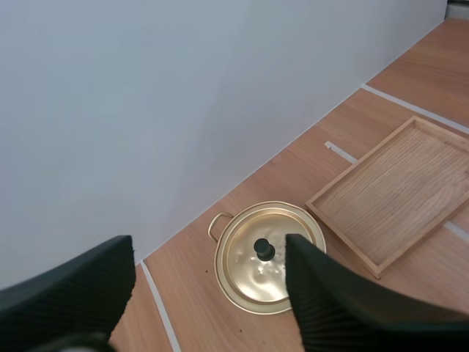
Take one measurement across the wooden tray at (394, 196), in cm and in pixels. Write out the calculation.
Actual span ~ 16.1 cm
Opposite edges: (369, 152), (435, 228)
Span in the image = sqrt((435 - 369)**2 + (228 - 152)**2) = 101 px
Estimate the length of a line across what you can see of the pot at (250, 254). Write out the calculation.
Actual span ~ 16.7 cm
Opposite edges: (256, 204), (283, 311)
Span in the image = sqrt((283 - 256)**2 + (311 - 204)**2) = 110 px
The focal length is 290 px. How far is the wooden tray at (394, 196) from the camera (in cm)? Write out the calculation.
Depth = focal length * actual span / span in the image = 290 * 16.1 / 101 = 46.2 cm
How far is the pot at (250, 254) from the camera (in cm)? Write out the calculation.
Depth = focal length * actual span / span in the image = 290 * 16.7 / 110 = 44.0 cm
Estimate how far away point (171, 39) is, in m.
0.370
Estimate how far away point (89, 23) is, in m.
0.314
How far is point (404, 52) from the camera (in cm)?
64.6
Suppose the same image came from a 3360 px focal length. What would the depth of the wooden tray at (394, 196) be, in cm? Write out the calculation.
Depth = focal length * actual span / span in the image = 3360 * 16.1 / 101 = 535.6 cm
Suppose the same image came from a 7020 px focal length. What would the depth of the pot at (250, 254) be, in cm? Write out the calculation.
Depth = focal length * actual span / span in the image = 7020 * 16.7 / 110 = 1065.8 cm
